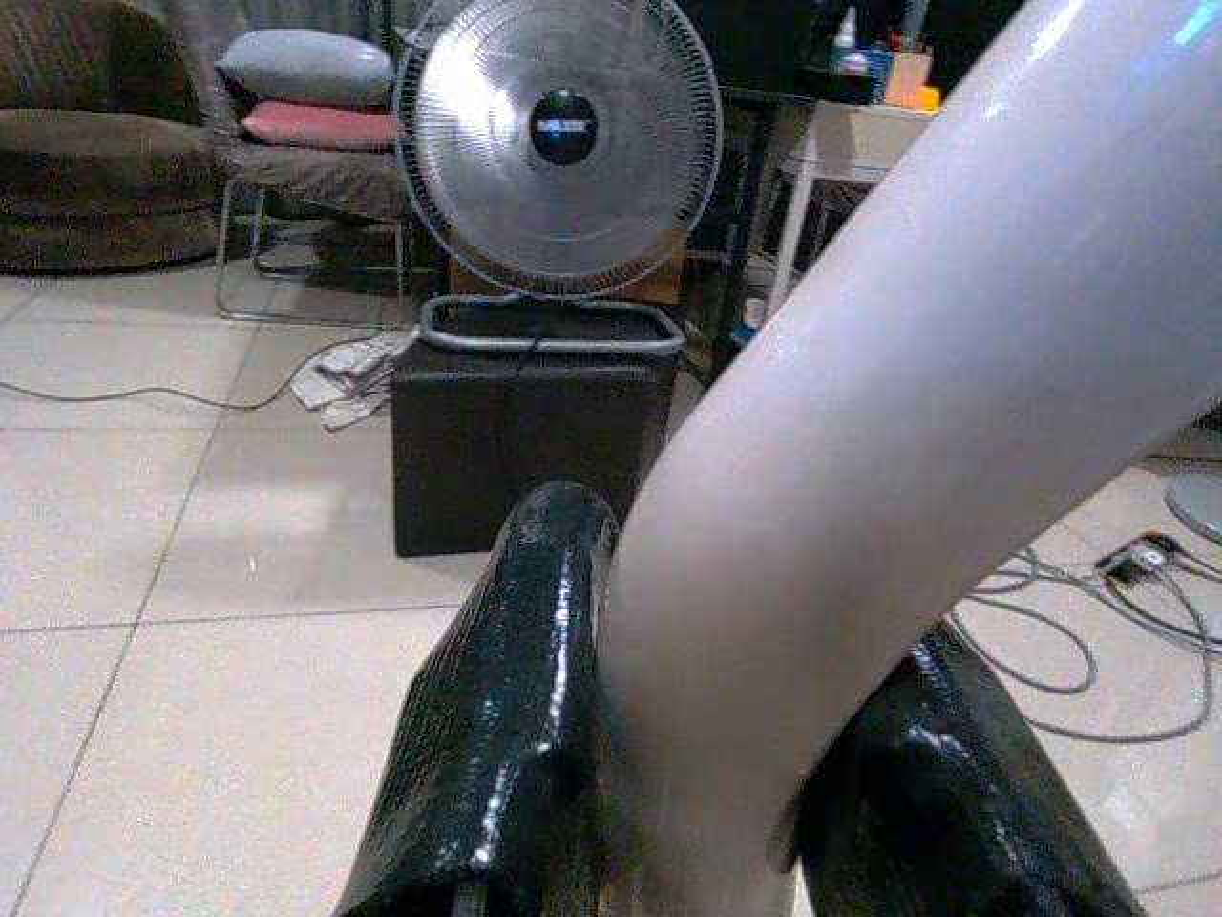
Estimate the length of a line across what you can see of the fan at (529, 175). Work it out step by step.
Real size ≈ 40.5 cm
Endpoints: (403, 175), (715, 175)
Apparent size = 715 - 403 = 312 px
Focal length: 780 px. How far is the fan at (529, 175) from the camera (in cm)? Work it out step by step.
Depth = focal length · real size / apparent size = 780 · 40.5 / 312 = 101.2 cm
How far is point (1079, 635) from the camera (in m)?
1.102
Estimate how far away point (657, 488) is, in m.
0.063
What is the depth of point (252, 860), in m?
0.719
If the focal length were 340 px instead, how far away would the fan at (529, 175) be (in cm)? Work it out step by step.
Depth = focal length · real size / apparent size = 340 · 40.5 / 312 = 44.1 cm
